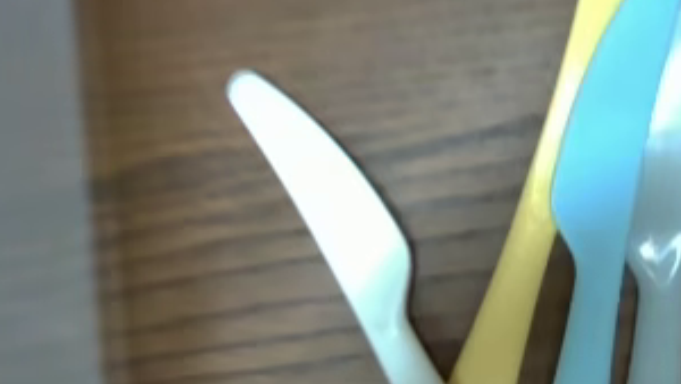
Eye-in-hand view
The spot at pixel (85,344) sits 0.23 m from the camera.
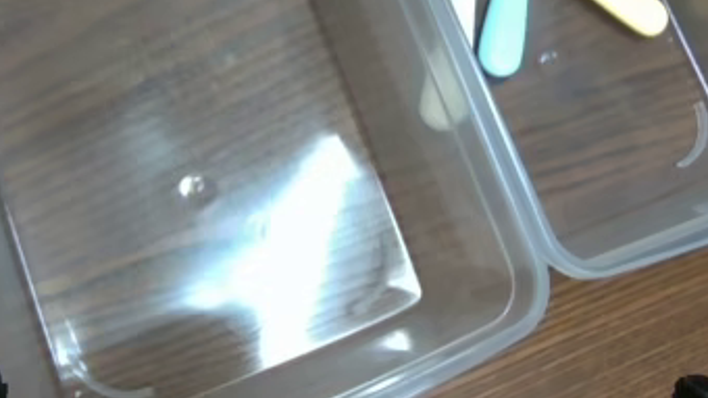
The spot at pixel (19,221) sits 0.29 m from the camera.
